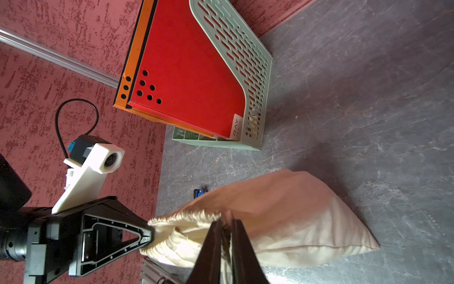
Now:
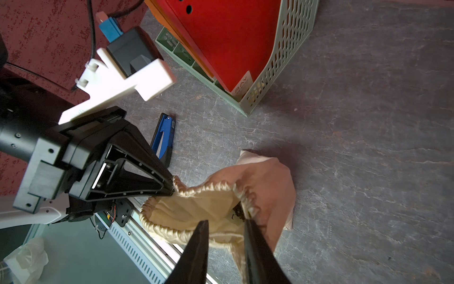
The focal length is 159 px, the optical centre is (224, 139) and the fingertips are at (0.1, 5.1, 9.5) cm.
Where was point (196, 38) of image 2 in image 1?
[178, 116]
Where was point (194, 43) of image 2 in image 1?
[179, 119]
